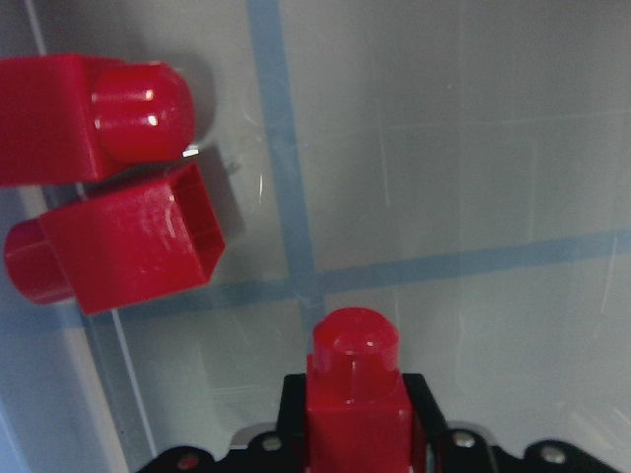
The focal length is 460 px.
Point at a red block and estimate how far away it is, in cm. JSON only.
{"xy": [143, 240], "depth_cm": 12.3}
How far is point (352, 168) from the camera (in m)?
0.160
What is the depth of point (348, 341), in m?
0.132
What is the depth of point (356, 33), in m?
0.146
